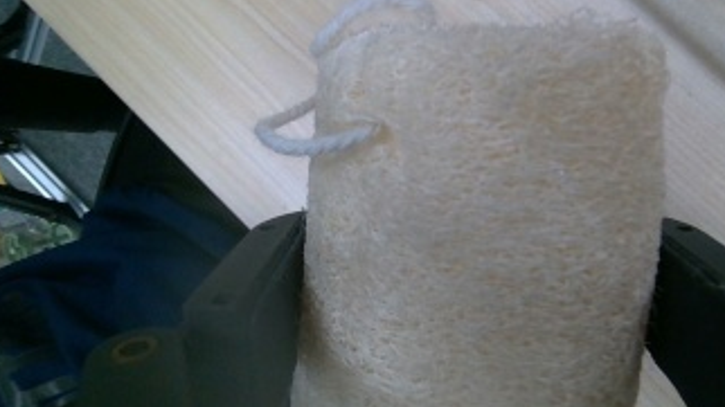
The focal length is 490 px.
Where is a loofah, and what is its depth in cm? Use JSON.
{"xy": [482, 216], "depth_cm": 6.6}
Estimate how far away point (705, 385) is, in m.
0.075
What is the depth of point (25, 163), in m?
1.300
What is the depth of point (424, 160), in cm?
6.6
